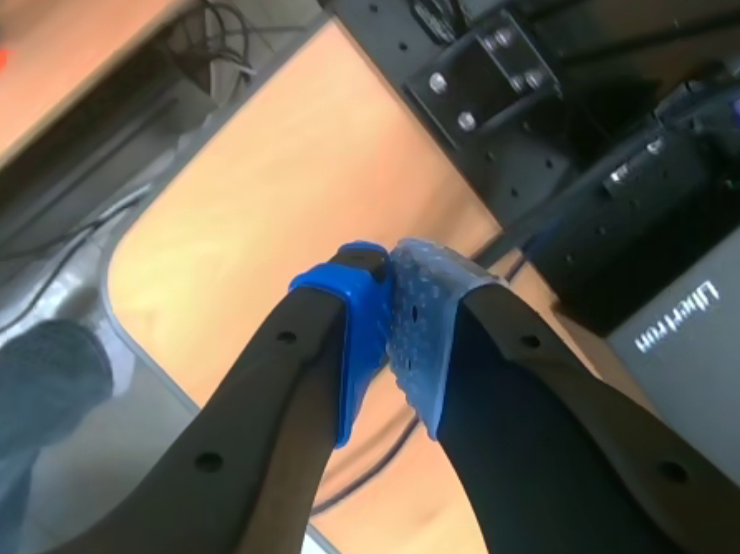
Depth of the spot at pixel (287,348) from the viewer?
~9.0 centimeters.
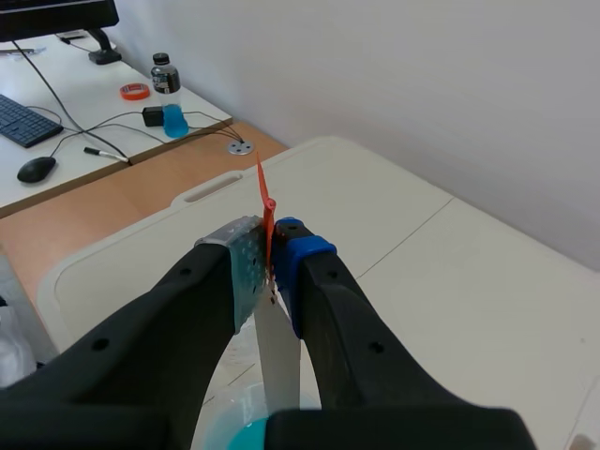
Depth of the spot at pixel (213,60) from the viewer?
~113.0 centimeters.
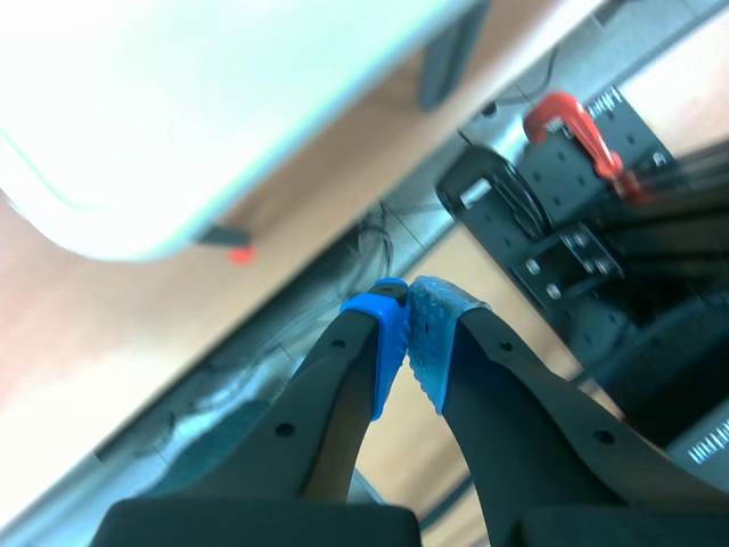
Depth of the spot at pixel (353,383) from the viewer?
~8.7 centimeters.
